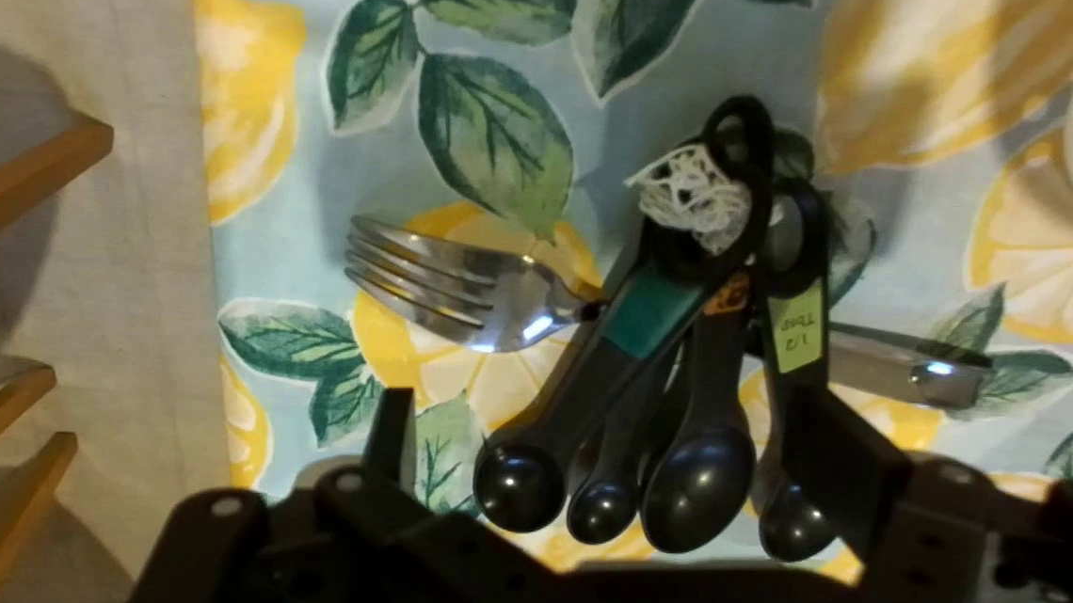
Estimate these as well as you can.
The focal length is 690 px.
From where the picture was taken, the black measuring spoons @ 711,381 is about 0.200 meters away.
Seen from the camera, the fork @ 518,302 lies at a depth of 0.189 meters.
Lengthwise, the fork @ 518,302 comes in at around 0.068 meters.
